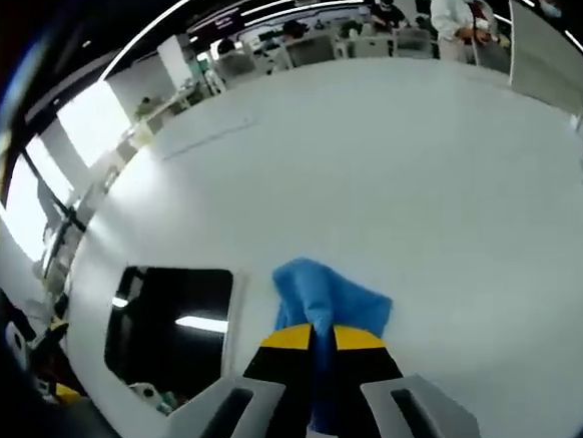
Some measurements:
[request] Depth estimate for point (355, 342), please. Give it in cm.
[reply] 8.1 cm.
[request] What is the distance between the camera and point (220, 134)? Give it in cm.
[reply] 43.2 cm.
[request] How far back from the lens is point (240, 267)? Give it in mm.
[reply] 188 mm.
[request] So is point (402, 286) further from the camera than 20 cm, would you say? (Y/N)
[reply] N.
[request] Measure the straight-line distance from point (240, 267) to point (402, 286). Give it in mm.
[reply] 139 mm.
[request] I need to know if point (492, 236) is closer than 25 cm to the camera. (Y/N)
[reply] Y.
